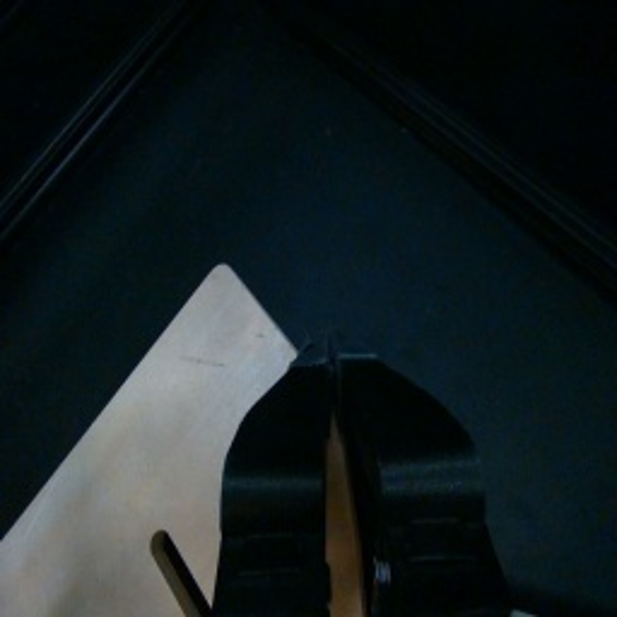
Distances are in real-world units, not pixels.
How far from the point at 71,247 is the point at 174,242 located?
0.300 feet

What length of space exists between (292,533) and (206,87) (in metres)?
0.33

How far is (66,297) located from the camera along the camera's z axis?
0.30m

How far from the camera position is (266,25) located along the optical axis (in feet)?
1.14

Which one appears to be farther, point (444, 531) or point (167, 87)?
point (167, 87)

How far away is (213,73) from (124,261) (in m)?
0.15

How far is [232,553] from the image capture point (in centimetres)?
7.1

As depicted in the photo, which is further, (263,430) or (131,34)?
(131,34)

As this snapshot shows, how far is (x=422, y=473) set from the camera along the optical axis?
0.236ft

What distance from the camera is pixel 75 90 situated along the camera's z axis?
34.0 centimetres

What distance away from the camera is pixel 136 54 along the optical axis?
346 millimetres

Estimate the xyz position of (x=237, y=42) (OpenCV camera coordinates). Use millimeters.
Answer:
(-67, -183, 346)

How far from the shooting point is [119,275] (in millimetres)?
299

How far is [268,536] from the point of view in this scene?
0.234 feet

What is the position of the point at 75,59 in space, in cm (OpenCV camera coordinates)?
(-21.4, -17.0, 34.2)

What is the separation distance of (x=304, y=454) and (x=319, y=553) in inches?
0.54
